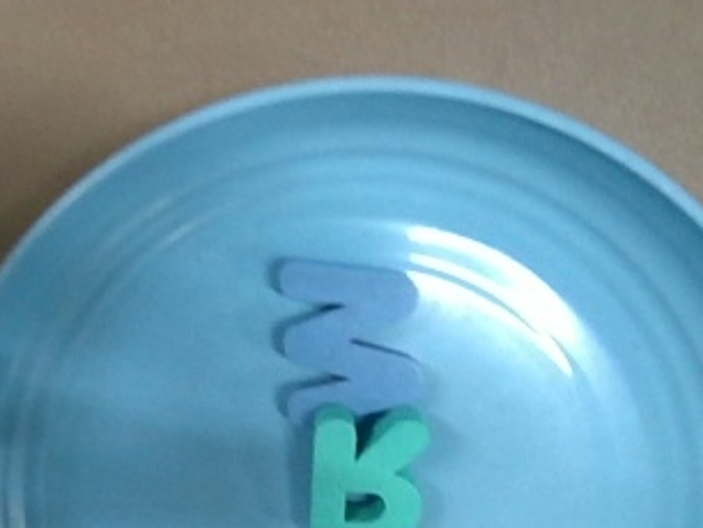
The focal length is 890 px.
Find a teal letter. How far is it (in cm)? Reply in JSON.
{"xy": [366, 501], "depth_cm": 21.0}
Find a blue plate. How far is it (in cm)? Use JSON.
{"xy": [632, 519], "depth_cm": 20.3}
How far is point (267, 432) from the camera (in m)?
0.21
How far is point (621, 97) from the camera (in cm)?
20.3
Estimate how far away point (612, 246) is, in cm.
19.3
